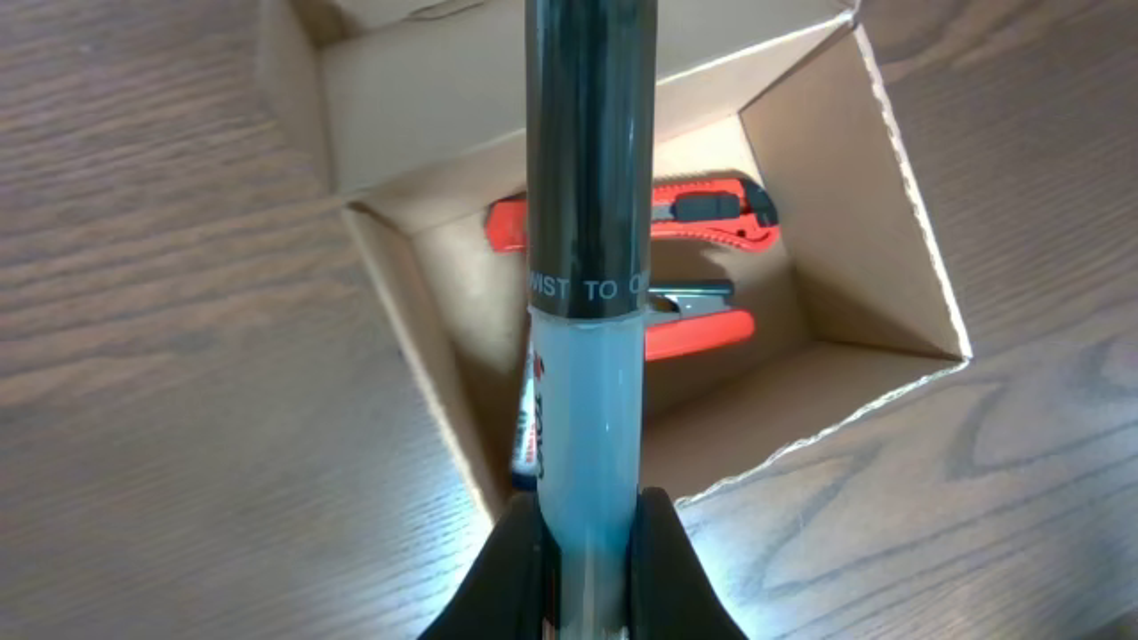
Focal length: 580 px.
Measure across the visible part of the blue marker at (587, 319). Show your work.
True size ≈ 1.4 cm
Edge pixels: (532, 319), (644, 319)
Size in the image = 644 − 532 = 112 px
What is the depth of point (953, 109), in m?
0.319
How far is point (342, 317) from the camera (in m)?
0.279
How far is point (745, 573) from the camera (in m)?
0.313
